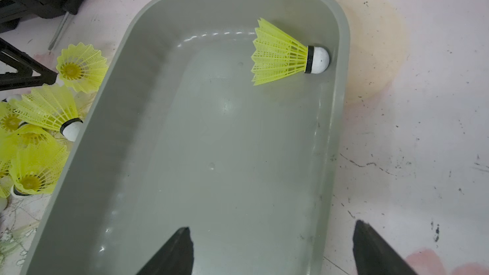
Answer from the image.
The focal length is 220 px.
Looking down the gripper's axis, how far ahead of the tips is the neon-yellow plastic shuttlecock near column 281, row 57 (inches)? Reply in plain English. The gripper's remaining advance to be level with the neon-yellow plastic shuttlecock near column 281, row 57 is 6.2 inches.
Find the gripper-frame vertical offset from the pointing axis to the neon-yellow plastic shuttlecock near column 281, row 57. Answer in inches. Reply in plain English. The up/down offset of the neon-yellow plastic shuttlecock near column 281, row 57 from the tool axis, in the gripper's frame, is 1.4 inches up.
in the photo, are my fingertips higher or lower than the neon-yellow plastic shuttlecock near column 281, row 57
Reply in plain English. In the photo, the fingertips appear lower than the neon-yellow plastic shuttlecock near column 281, row 57.
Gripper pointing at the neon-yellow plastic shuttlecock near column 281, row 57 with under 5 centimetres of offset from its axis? Yep.
